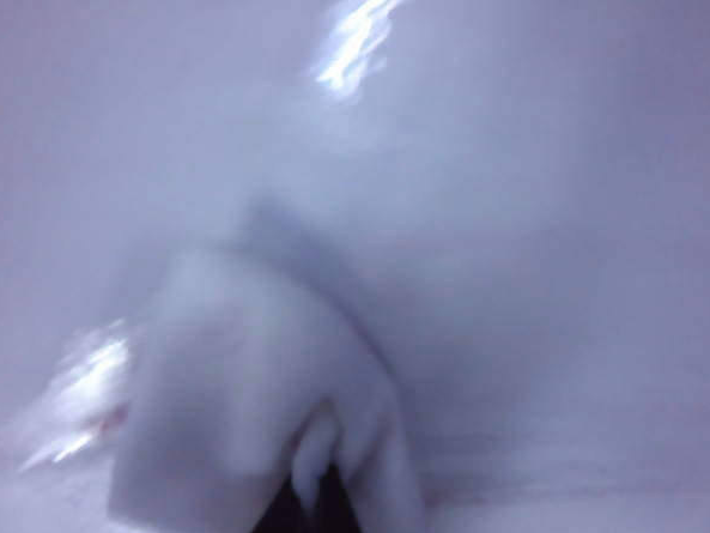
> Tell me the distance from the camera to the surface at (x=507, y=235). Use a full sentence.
Relative to the camera, the surface at (x=507, y=235) sits at a depth of 4.1 in.
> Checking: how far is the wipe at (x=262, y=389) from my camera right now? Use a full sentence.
The camera's distance to the wipe at (x=262, y=389) comes out to 4.0 in.
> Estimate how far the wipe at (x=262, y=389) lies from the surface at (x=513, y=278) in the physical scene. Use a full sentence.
In the real scene, the surface at (x=513, y=278) and the wipe at (x=262, y=389) are separated by 2.0 in, point to point.
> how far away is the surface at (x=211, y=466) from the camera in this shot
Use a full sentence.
The camera is separated from the surface at (x=211, y=466) by 4.0 in.
